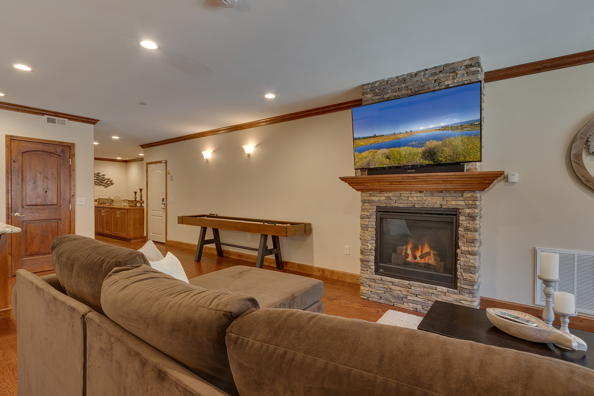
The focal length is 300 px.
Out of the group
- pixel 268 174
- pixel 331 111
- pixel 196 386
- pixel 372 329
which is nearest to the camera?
pixel 372 329

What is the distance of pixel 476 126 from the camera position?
8.79 ft

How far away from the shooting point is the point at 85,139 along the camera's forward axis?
4.84 m

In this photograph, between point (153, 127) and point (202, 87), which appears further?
point (153, 127)

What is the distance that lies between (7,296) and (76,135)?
299 centimetres

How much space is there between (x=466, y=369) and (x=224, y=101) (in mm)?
4009

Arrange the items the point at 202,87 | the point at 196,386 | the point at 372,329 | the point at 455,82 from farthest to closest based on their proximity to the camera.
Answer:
the point at 202,87 > the point at 455,82 > the point at 196,386 > the point at 372,329

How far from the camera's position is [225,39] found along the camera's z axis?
2.38 metres

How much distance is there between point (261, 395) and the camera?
2.05ft

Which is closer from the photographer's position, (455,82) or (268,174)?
(455,82)

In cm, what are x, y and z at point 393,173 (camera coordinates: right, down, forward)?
(105, -26, 321)

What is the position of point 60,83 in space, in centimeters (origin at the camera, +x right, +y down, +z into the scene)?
(-263, -128, 330)

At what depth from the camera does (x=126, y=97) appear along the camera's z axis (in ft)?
12.4

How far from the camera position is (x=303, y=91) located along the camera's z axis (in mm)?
3551

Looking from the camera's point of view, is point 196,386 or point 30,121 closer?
point 196,386

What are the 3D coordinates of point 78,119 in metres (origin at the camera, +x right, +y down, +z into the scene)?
(-3.48, -1.25, 4.72)

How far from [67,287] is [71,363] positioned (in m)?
0.39

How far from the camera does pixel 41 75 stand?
310 centimetres

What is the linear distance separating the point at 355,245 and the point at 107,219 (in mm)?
7145

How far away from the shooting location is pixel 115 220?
762 centimetres

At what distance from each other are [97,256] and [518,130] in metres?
3.47

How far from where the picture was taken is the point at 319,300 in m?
2.64

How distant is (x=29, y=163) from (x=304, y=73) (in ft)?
13.7
